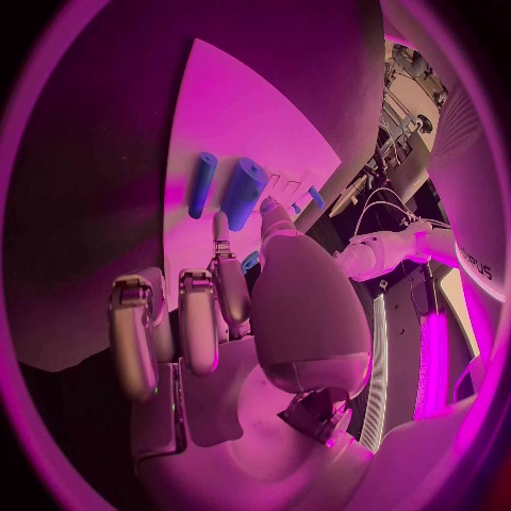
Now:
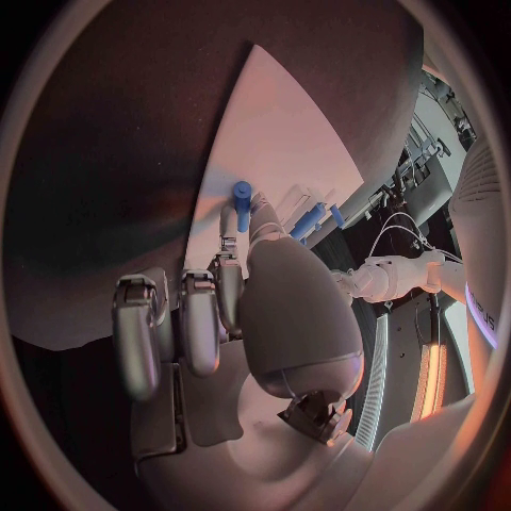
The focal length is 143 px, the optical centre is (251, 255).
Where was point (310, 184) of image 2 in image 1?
[280, 165]
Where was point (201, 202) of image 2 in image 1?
[169, 192]
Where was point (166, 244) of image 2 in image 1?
[142, 240]
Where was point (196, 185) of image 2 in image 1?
[162, 176]
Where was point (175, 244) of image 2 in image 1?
[151, 239]
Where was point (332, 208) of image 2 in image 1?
[311, 190]
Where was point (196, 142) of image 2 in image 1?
[156, 134]
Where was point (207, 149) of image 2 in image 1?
[167, 140]
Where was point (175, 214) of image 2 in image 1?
[146, 207]
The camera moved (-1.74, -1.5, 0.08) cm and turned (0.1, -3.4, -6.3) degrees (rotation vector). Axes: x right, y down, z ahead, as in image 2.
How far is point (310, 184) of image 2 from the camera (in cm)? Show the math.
Match in image 1: (280, 165)
Lens distortion: too large to triangulate
Depth by eye ~ 16.7 cm
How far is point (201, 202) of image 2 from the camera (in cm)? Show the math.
Match in image 1: (169, 192)
Lens distortion: too large to triangulate
Depth by eye ~ 10.5 cm
